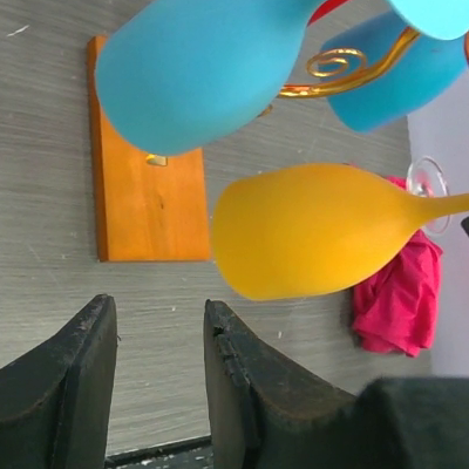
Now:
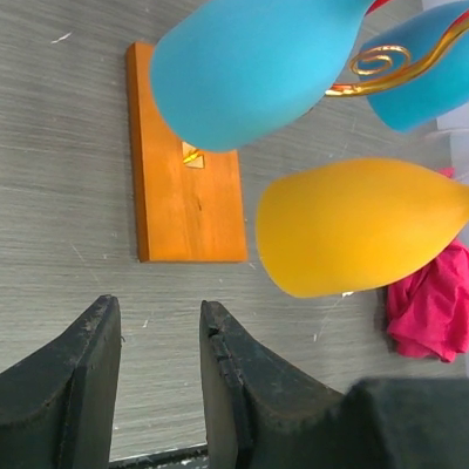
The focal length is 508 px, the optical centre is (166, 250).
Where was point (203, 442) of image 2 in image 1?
[165, 442]
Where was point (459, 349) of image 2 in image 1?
[422, 345]
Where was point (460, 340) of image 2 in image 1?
[423, 336]
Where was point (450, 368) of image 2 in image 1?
[413, 363]
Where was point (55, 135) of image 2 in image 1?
[11, 132]
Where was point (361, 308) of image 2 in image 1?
[327, 305]
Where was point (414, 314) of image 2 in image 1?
[379, 310]
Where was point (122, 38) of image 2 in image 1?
[83, 30]
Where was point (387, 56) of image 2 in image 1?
[343, 59]
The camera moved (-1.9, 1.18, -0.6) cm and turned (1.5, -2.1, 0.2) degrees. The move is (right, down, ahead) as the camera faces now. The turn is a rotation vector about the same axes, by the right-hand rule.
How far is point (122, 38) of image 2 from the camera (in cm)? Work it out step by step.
Same point in image 1: (83, 30)
Lens distortion: small
Corrected for the turn = (83, 30) rotated by (-1.5, 2.1, -0.2) degrees = (102, 47)
Disparity in x = 102 - 122 = -20 px
Pixels from centre = 102 - 166 = -64 px
Depth = (focal length * move right - pixels from centre * move ahead) / disparity = (508 * (-1.9) - (-64) * (-0.6)) / (-20) = (-965.2 - 38.4) / (-20) = -1003.6 / (-20) = 50.2 cm
